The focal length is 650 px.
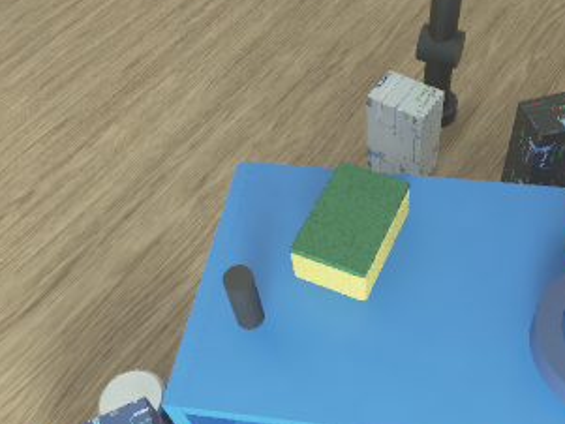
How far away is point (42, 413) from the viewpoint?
85.1 centimetres

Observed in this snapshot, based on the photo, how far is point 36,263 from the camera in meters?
0.993

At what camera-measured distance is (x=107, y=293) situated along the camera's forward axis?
946mm

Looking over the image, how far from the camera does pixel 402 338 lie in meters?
0.483

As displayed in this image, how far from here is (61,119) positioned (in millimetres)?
1174

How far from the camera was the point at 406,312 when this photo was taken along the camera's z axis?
49.5 centimetres
